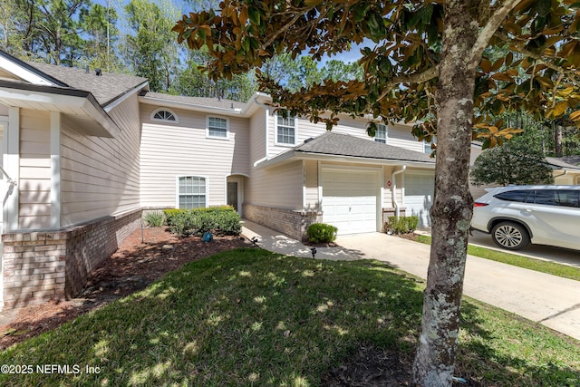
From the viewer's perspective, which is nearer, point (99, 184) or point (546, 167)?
point (99, 184)

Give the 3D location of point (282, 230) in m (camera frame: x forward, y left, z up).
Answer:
(8.85, 0.29, -1.41)

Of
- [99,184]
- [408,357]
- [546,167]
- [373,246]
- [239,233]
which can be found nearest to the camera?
[408,357]

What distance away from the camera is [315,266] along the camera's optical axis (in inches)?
181

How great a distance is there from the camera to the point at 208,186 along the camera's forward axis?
11.8 m

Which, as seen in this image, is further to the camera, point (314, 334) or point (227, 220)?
point (227, 220)

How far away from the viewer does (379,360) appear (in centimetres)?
211

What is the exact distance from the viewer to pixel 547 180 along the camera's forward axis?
10766 millimetres

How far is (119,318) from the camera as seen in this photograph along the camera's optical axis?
284 centimetres

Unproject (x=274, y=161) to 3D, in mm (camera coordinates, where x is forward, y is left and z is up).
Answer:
(8359, 567, 1134)

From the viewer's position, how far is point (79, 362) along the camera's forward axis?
2.14m

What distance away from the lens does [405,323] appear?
267 cm

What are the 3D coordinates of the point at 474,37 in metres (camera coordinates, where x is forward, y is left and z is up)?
(1.59, -1.26, 1.06)

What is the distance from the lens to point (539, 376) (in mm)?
1948

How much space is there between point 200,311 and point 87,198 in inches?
149

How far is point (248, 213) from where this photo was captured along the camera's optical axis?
12.7 metres

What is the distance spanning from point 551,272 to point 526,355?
4160 millimetres

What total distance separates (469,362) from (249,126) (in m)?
12.1

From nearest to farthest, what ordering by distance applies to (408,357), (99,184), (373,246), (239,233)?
1. (408,357)
2. (99,184)
3. (373,246)
4. (239,233)

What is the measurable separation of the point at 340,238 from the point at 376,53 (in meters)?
6.51

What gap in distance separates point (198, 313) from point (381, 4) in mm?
3878

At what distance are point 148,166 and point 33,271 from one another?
810 centimetres

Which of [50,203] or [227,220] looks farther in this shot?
[227,220]
